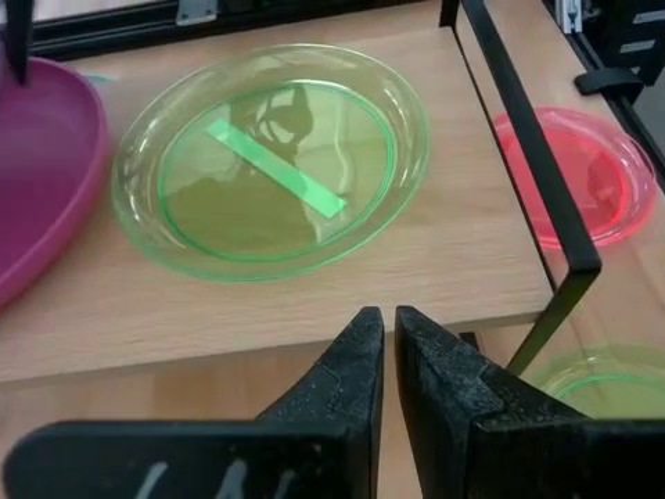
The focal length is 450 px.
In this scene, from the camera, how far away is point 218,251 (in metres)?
0.213

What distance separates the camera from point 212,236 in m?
0.218

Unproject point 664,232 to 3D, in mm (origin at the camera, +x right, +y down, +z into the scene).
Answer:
(266, -14, 347)

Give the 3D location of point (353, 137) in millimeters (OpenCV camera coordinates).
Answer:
(12, -60, 243)

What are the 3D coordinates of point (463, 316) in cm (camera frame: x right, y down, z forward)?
(5.2, 2.7, 17.7)

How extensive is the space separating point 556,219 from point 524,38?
441mm

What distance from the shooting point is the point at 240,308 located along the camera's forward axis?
0.634 ft

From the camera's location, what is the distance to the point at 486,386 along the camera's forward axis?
0.066 meters

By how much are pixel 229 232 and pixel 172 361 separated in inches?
2.59

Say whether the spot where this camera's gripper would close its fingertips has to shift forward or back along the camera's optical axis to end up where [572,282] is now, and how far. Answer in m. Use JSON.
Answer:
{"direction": "forward", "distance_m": 0.041}

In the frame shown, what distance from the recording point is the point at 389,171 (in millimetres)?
226

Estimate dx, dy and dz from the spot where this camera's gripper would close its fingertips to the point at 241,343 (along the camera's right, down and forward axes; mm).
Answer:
(-51, 18, 75)

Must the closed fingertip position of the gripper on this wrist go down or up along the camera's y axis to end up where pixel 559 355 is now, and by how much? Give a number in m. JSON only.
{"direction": "down", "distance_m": 0.054}

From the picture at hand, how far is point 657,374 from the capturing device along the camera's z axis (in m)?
0.289

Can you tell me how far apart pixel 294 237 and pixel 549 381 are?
210mm

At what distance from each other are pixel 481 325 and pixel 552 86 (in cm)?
37.9

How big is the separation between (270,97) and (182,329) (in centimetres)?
14.8

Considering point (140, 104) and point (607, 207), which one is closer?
point (140, 104)

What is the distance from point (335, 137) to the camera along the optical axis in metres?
0.244

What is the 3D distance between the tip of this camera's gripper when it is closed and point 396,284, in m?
0.082

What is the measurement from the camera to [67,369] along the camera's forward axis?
0.187 metres

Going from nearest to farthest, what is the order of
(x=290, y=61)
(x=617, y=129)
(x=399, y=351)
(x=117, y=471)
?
(x=117, y=471)
(x=399, y=351)
(x=290, y=61)
(x=617, y=129)

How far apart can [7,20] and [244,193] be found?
0.416 ft

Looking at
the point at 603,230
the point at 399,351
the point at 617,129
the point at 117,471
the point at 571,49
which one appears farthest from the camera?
the point at 571,49

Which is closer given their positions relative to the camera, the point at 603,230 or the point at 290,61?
the point at 290,61

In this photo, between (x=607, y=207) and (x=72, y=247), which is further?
(x=607, y=207)

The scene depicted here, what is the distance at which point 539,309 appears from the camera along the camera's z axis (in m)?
0.174
